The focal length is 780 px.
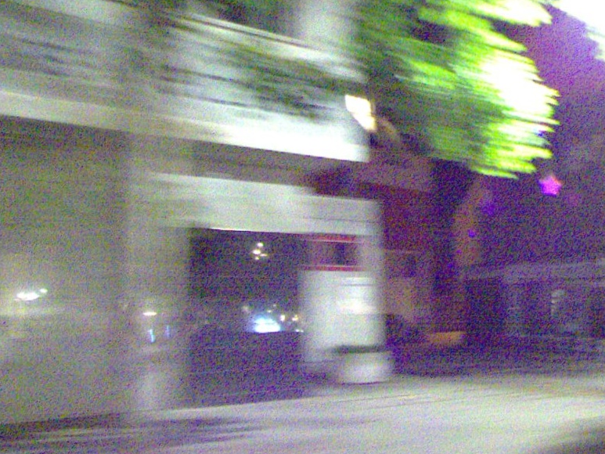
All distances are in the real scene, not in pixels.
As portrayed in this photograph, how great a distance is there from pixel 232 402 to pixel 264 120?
359cm

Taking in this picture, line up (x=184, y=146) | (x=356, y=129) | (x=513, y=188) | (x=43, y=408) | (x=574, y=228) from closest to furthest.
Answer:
(x=43, y=408), (x=184, y=146), (x=356, y=129), (x=574, y=228), (x=513, y=188)

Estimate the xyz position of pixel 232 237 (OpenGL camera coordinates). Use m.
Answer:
(-0.90, -0.15, -10.83)

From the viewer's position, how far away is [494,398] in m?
10.3

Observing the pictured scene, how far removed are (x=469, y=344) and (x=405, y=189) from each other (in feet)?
42.1

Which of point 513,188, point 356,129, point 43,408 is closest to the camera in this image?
point 43,408

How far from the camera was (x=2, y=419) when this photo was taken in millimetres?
9247

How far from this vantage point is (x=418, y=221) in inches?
1564

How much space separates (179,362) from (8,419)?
2.08 meters

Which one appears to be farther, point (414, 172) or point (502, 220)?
point (414, 172)

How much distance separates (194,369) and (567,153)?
567 inches

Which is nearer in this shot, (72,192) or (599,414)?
(599,414)

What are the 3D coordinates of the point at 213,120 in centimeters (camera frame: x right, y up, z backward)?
(-104, 123, -991)

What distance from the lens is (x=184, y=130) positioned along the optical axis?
9687 millimetres

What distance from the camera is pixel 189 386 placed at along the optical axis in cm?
1027

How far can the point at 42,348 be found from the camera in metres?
9.61

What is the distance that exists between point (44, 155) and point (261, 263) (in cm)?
297

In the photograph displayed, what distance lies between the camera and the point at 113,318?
10.0 metres

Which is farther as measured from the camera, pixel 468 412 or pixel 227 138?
pixel 227 138

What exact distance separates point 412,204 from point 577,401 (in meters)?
30.3

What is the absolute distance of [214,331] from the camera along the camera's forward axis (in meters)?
10.5

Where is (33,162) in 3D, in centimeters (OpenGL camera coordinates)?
(-307, 70, -974)

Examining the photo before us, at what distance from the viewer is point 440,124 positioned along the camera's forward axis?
28.6 feet
